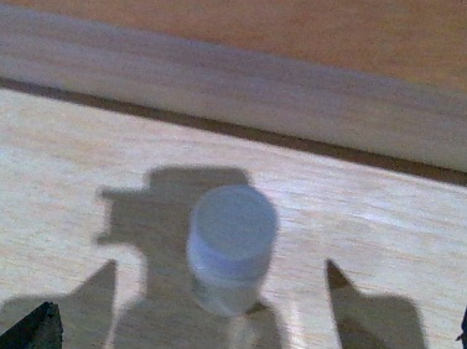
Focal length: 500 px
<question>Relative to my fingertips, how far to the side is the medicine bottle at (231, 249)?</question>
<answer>left: 0.5 cm</answer>
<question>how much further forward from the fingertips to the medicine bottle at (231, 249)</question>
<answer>about 3.8 cm</answer>
